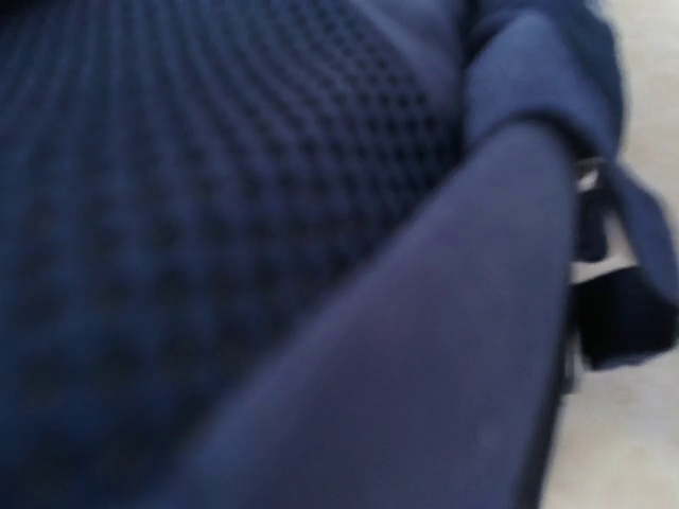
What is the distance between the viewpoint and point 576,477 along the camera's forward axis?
196 mm

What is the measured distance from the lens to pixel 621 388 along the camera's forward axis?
7.98 inches

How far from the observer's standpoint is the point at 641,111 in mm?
244

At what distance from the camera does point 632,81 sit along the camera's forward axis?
25.1cm

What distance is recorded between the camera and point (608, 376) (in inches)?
8.13

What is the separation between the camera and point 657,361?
0.664 ft

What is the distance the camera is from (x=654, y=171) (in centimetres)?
23.2

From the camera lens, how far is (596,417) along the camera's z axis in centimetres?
20.2
